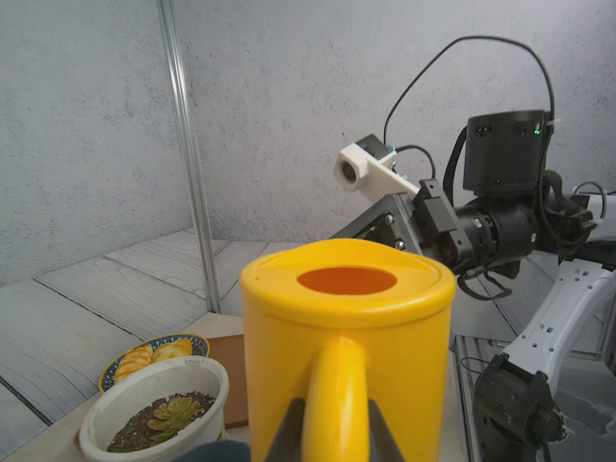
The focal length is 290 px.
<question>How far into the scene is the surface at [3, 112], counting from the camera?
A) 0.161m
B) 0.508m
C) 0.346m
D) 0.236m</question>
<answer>B</answer>
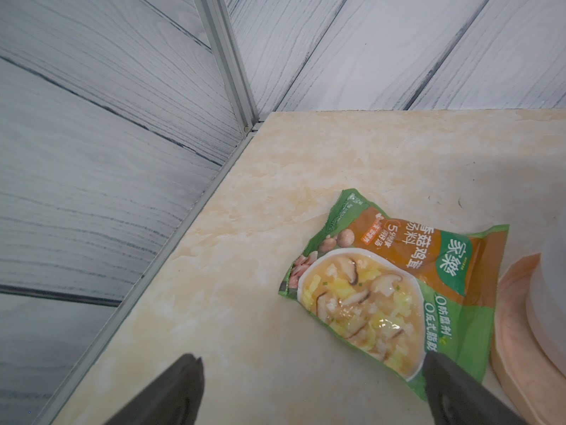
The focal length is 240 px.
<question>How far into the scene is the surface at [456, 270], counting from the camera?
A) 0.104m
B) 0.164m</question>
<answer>B</answer>
